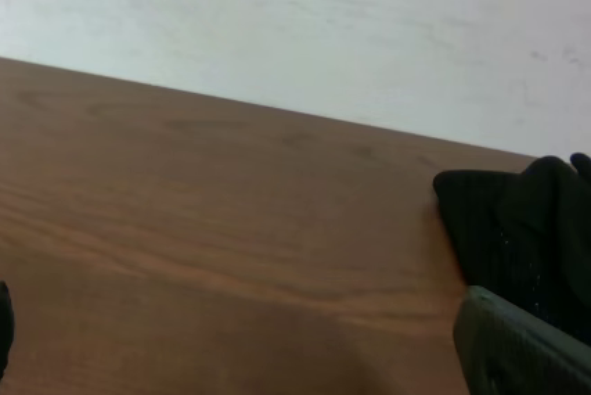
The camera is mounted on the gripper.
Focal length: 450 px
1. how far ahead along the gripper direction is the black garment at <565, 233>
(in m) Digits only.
0.181
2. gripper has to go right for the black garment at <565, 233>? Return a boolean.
true
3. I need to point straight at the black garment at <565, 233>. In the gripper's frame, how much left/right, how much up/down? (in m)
right: 0.223, then down: 0.101
